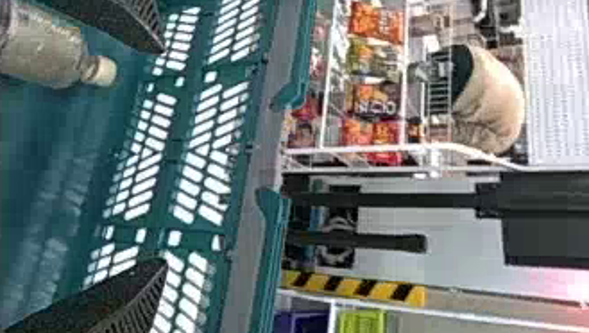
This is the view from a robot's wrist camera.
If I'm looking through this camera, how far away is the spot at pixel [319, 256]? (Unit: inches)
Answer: The distance from the camera to the spot at pixel [319, 256] is 89.4 in.
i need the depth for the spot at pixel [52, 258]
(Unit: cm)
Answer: From the viewpoint of this photo, the spot at pixel [52, 258] is 41.5 cm away.
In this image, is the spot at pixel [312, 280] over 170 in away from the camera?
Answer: no
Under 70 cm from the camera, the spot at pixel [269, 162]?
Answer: yes
